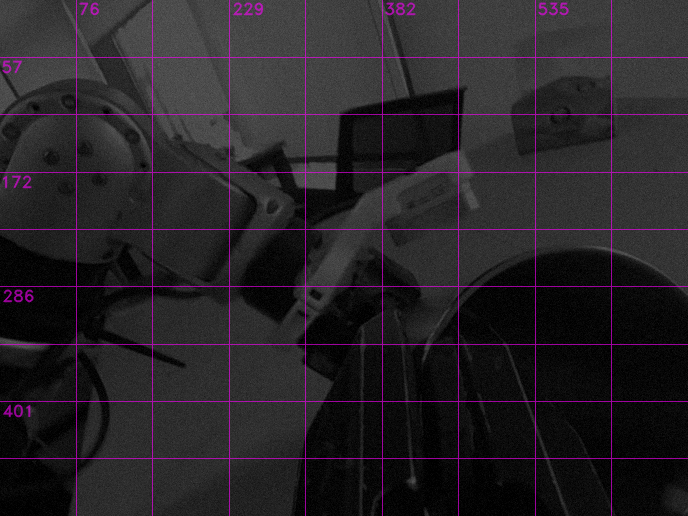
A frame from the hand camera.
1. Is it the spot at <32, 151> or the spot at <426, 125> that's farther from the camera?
spot at <426, 125>
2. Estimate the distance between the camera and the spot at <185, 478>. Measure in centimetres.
32.1
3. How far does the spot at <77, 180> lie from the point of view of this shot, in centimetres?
19.9
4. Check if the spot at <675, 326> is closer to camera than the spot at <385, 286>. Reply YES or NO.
YES
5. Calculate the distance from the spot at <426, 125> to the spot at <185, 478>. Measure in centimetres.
83.5
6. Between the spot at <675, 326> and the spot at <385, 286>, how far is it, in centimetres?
13.7
